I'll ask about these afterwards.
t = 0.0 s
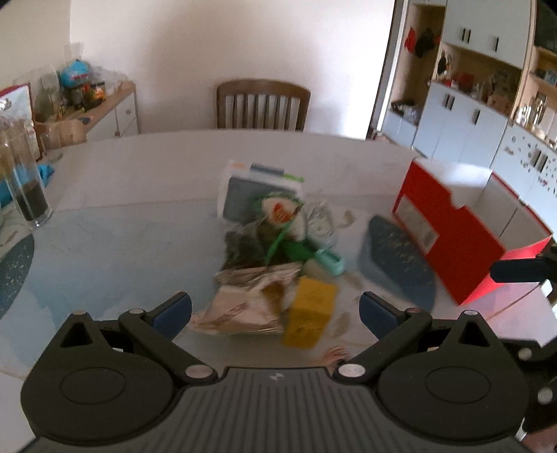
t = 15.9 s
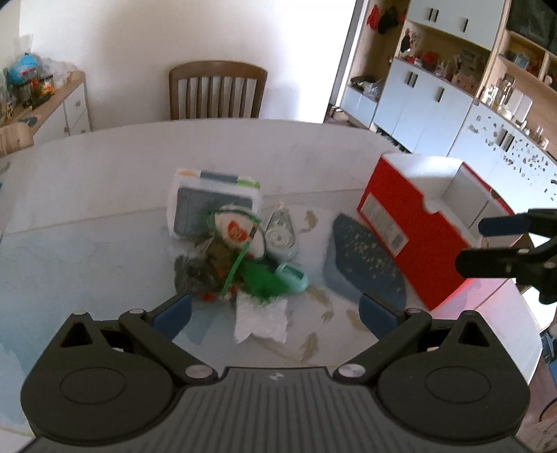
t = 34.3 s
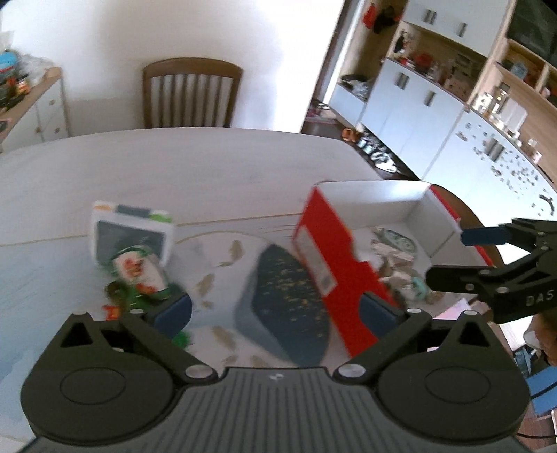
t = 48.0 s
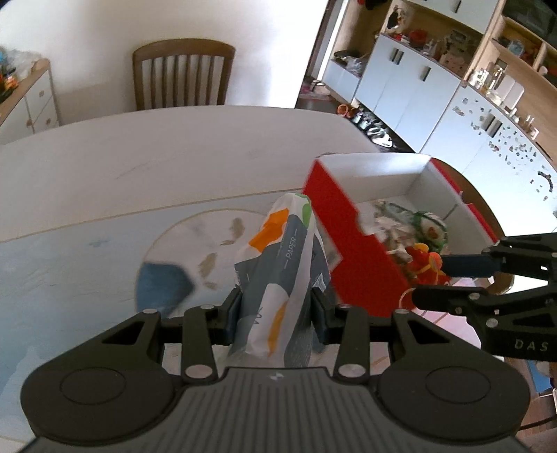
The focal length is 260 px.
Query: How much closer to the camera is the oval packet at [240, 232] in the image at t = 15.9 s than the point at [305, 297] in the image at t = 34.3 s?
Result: 84 mm
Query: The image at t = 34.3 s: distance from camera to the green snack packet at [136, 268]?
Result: 238 mm
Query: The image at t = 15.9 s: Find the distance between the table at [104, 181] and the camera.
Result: 363 mm
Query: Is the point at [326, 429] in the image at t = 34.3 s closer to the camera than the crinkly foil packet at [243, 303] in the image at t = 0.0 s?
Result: yes
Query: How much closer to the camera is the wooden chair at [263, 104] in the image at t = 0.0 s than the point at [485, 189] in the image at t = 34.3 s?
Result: 241 mm
